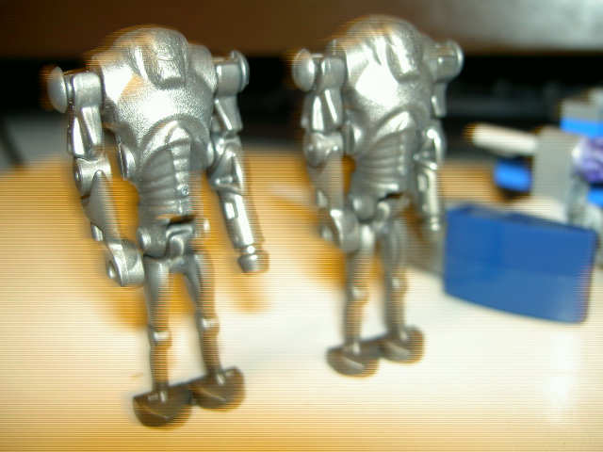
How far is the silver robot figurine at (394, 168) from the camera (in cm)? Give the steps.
Endpoints: (363, 17), (408, 361)
True size ≈ 4.9 cm
Size in the image = √((408 − 363)² + (361 − 17)²) = 347 px
Focal length ≈ 680 px
Depth = focal length × true size ÷ size in the image = 680 × 4.9 ÷ 347 = 9.6 cm
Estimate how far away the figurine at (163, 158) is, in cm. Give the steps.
Endpoints: (134, 31), (236, 404)
True size ≈ 4.9 cm
Size in the image = √((236 − 134)² + (404 − 31)²) = 387 px
Depth = focal length × true size ÷ size in the image = 680 × 4.9 ÷ 387 = 8.6 cm
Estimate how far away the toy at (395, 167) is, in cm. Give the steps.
Endpoints: (372, 16), (416, 358)
True size ≈ 4.8 cm
Size in the image = √((416 − 372)² + (358 − 16)²) = 345 px
Depth = focal length × true size ÷ size in the image = 680 × 4.8 ÷ 345 = 9.5 cm
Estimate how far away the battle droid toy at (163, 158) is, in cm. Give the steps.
Endpoints: (134, 29), (236, 403)
True size ≈ 4.9 cm
Size in the image = √((236 − 134)² + (403 − 29)²) = 388 px
Depth = focal length × true size ÷ size in the image = 680 × 4.9 ÷ 388 = 8.6 cm
